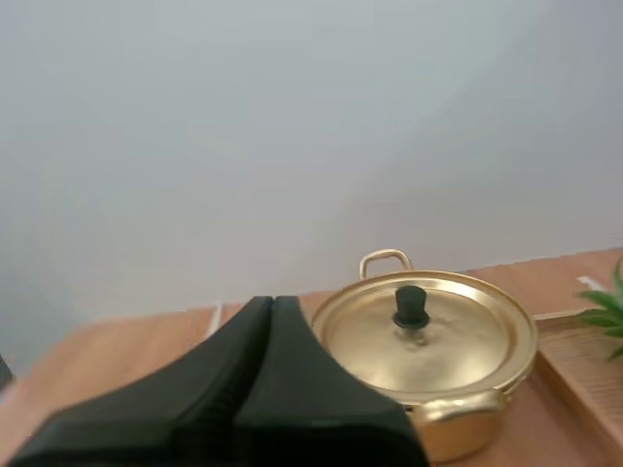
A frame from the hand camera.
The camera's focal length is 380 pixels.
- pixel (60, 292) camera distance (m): 0.51
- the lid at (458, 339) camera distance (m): 0.27
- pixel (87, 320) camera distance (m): 0.53
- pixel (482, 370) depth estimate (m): 0.25
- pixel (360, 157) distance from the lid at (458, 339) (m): 0.25
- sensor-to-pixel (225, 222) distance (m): 0.48
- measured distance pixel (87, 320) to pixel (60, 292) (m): 0.05
